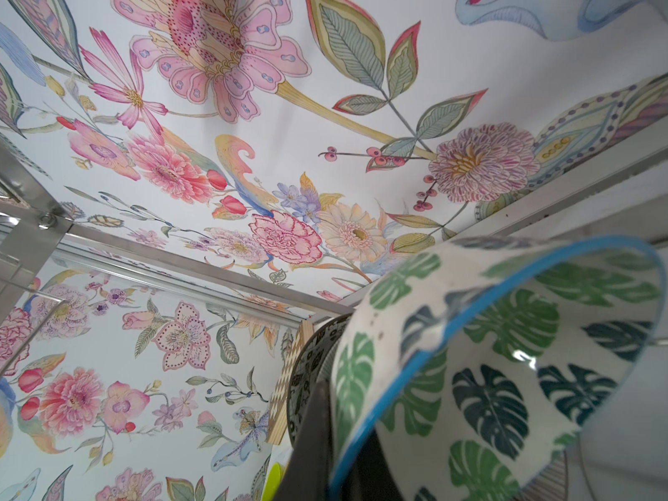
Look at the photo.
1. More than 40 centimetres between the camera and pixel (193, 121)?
No.
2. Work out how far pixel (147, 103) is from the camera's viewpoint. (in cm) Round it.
Roughly 28 centimetres.
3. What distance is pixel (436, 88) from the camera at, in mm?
Roughly 210 millimetres.
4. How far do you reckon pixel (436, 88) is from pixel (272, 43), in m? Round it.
Roughly 0.13 metres.
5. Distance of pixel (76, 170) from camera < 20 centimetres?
No.
